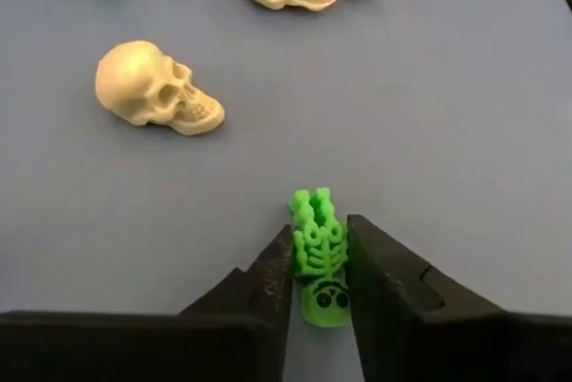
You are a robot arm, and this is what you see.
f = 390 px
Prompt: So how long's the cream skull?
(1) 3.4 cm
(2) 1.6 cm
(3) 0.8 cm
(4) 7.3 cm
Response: (1) 3.4 cm

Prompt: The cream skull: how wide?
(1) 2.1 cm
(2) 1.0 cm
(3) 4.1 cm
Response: (1) 2.1 cm

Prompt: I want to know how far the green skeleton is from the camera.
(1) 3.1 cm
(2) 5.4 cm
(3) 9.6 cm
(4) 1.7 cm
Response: (3) 9.6 cm

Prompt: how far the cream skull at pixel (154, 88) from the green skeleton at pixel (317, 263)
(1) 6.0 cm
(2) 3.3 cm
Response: (1) 6.0 cm

